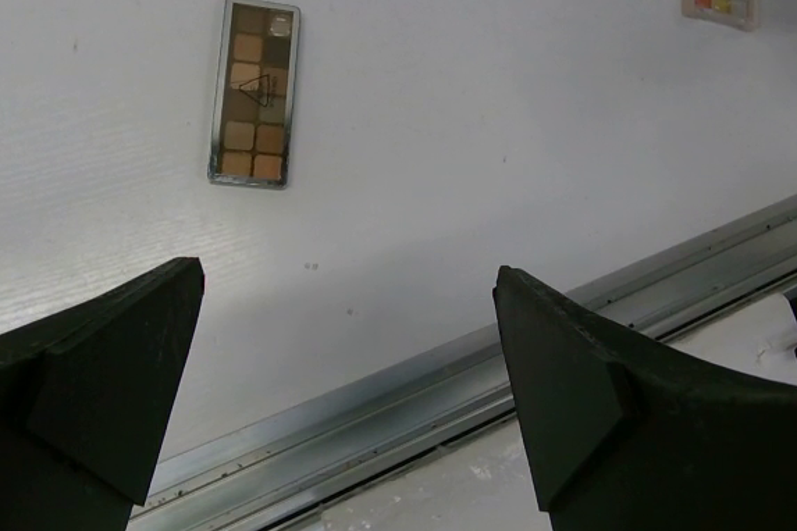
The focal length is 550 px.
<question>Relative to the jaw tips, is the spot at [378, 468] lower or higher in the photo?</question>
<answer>lower</answer>
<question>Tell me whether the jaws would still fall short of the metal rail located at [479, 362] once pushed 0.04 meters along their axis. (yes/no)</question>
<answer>yes</answer>
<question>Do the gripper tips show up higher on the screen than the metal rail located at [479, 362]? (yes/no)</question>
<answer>yes</answer>
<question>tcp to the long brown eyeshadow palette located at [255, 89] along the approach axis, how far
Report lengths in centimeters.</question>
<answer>21.9</answer>
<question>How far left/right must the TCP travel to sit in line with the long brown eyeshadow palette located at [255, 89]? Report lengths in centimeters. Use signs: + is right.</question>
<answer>-7.2</answer>
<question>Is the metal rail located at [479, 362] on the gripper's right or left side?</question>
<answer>right</answer>
